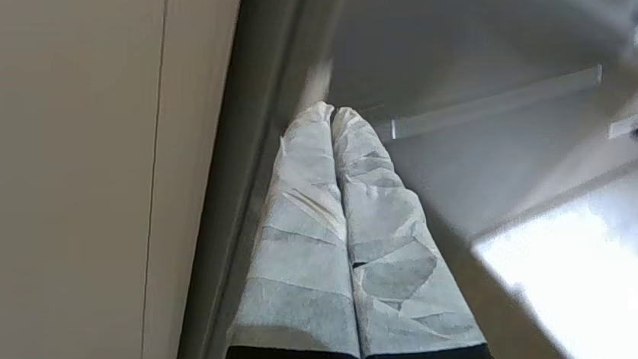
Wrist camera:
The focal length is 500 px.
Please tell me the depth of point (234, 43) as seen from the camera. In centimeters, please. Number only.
46.2
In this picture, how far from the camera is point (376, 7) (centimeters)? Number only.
39.0
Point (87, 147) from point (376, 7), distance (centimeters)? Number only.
27.6
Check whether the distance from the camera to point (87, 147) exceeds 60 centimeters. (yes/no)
No.
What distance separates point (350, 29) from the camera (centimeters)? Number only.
39.2
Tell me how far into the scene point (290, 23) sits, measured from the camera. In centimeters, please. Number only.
39.7
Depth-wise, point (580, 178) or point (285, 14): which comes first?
point (285, 14)
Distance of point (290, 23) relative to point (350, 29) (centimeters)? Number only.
4.8
